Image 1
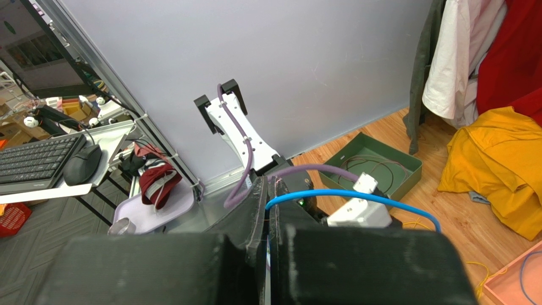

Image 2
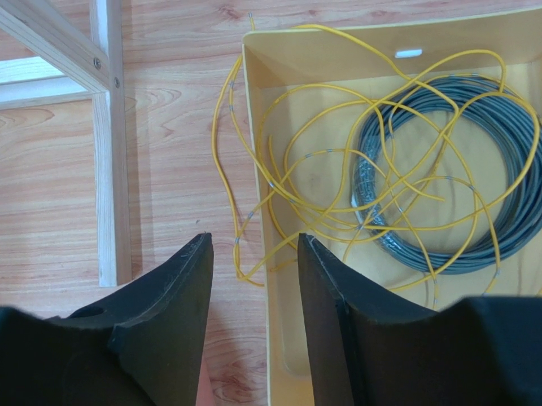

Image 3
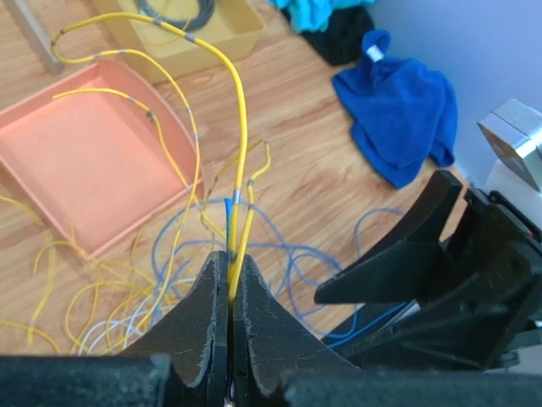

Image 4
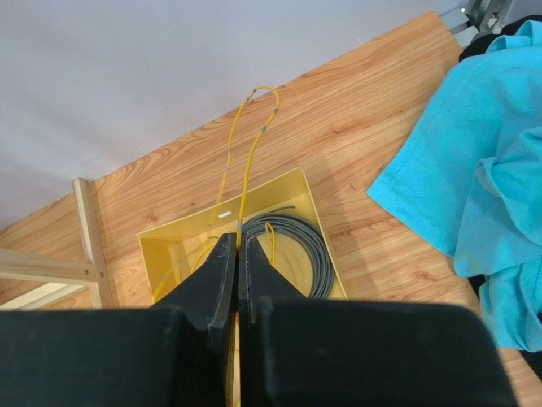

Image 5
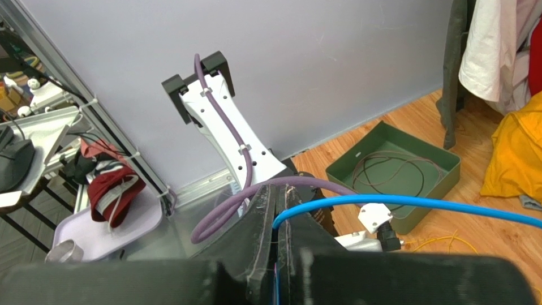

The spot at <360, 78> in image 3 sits 769 millimetres from the camera.
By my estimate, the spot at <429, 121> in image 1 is 831 millimetres from the camera.
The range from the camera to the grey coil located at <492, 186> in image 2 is 234 millimetres.
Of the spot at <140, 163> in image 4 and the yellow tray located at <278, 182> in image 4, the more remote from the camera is the spot at <140, 163> in image 4.
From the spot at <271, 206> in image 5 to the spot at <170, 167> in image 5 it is 845 millimetres.
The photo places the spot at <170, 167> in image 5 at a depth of 922 millimetres.
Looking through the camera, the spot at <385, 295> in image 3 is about 353 millimetres away.
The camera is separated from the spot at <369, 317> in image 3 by 626 millimetres.
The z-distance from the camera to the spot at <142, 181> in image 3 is 569 millimetres.
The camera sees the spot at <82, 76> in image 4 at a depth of 324 millimetres.
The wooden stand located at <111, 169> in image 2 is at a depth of 224 millimetres.
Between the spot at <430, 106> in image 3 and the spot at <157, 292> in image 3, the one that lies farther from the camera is the spot at <430, 106> in image 3.
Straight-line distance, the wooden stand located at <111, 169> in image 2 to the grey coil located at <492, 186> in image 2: 240 millimetres.
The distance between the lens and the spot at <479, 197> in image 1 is 614 millimetres.
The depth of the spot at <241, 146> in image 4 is 441 millimetres.
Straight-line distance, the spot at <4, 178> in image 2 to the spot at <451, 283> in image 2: 313 millimetres.
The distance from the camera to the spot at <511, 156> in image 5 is 652 millimetres.
